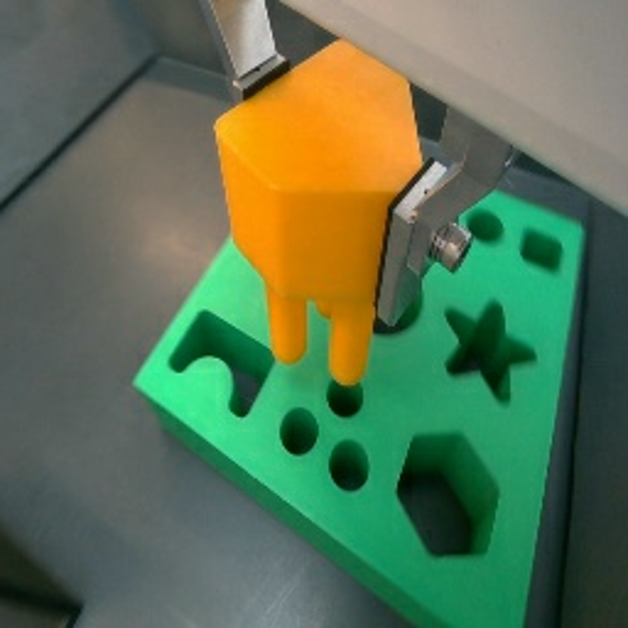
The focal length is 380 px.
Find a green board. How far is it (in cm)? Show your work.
Pixel: (423, 482)
Edges: (149, 359), (554, 423)
Size in the image = sqrt((554 - 149)^2 + (423 - 359)^2) = 410 px
Actual size: about 24.2 cm
Distance = focal length * actual size / size in the image = 380 * 24.2 / 410 = 22.4 cm
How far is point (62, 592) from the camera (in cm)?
22.9
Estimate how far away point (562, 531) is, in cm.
23.1
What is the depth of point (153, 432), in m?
0.275
